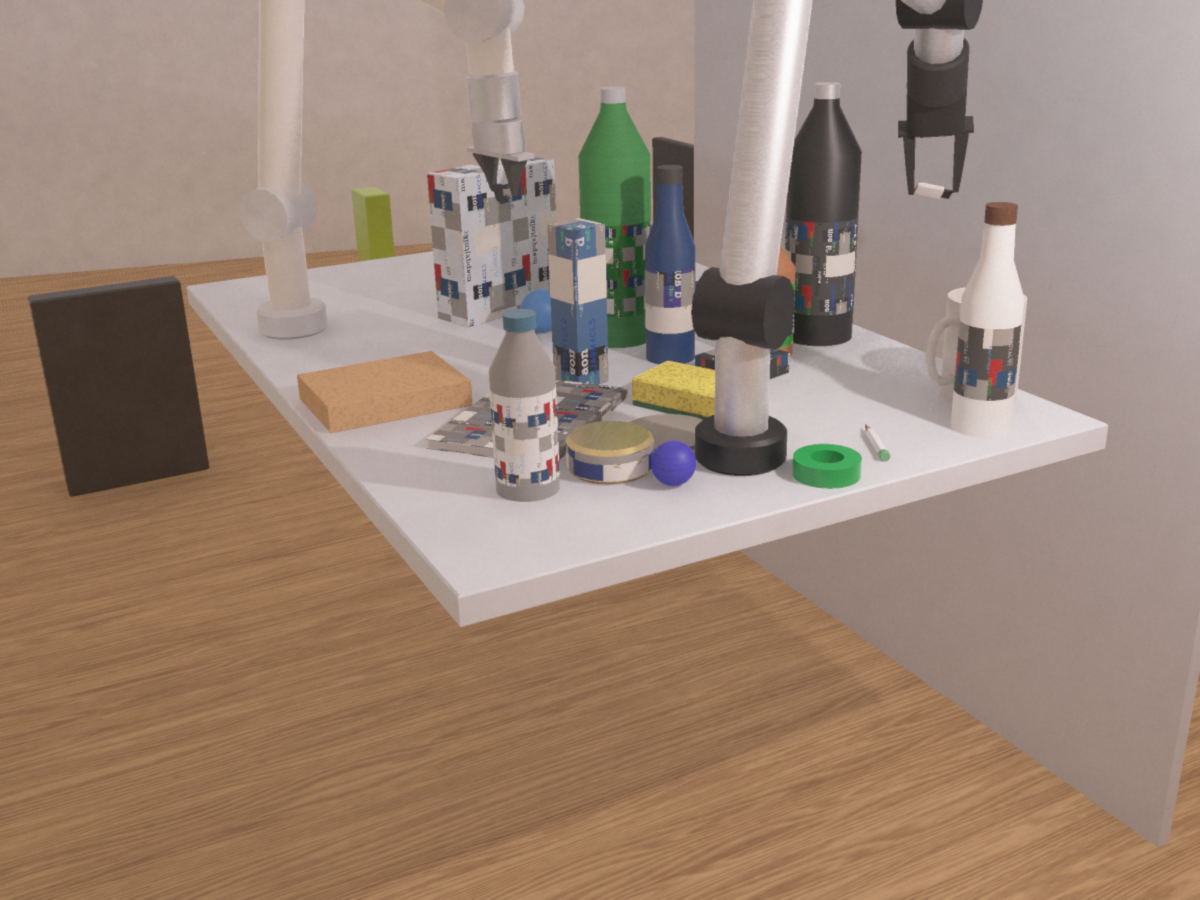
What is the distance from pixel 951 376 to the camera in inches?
53.75

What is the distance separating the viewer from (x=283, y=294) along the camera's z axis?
164.8cm

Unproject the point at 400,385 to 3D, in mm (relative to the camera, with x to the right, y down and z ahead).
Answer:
(-219, -71, 1385)

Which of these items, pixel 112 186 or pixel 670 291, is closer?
pixel 670 291

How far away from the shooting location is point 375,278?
1935 millimetres

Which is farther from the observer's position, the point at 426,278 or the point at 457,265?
the point at 426,278

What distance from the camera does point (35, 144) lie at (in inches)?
172.45

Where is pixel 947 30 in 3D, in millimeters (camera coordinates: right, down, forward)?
(376, -454, 1368)

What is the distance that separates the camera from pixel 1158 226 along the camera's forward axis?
1430 millimetres

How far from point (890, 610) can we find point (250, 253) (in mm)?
3347

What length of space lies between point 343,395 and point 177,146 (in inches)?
138.47

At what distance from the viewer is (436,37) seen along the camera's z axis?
4570 millimetres

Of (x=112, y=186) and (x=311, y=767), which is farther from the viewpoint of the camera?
(x=112, y=186)

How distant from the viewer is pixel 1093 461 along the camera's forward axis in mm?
1585

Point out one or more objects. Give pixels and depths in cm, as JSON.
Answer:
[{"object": "plug", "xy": [932, 191], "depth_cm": 160.1}, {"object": "sponge", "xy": [676, 390], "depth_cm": 135.1}]

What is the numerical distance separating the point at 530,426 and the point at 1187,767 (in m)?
1.180

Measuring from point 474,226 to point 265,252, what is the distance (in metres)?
0.272

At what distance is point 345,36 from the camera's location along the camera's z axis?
4.495m
